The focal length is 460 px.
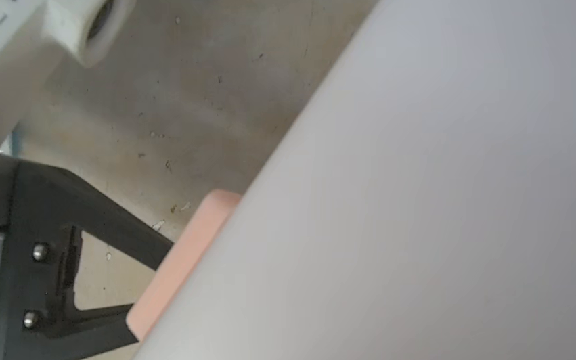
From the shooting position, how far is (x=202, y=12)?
27.1cm

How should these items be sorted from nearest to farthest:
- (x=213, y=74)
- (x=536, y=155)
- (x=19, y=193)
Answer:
(x=536, y=155), (x=19, y=193), (x=213, y=74)

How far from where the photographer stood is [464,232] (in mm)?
88

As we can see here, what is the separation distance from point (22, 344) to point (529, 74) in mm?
144

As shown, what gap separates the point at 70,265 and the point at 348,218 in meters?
0.106

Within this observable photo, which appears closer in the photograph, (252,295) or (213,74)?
(252,295)

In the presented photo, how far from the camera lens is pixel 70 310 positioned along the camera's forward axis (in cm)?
14.4

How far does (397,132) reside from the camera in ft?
0.301

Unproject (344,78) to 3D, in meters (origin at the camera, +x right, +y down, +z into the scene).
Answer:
(0.010, -0.018, 0.095)

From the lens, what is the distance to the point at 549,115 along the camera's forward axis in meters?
0.086

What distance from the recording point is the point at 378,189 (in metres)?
0.092

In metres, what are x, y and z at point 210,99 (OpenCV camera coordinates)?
(-0.047, -0.043, 0.267)

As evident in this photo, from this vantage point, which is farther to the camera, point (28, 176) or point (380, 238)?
point (28, 176)

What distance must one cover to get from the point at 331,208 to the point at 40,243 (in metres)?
0.094

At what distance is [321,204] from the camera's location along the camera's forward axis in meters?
0.094

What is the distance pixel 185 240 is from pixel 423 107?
0.060 m

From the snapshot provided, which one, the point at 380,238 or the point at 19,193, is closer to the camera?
the point at 380,238

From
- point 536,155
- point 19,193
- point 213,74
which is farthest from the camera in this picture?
point 213,74

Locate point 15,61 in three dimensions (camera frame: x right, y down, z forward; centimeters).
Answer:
(-8.7, -3.5, 13.8)

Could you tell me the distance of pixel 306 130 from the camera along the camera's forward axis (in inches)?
3.78

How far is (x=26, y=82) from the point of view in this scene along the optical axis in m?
0.146

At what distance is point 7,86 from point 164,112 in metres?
0.135

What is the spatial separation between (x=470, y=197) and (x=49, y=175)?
0.375ft
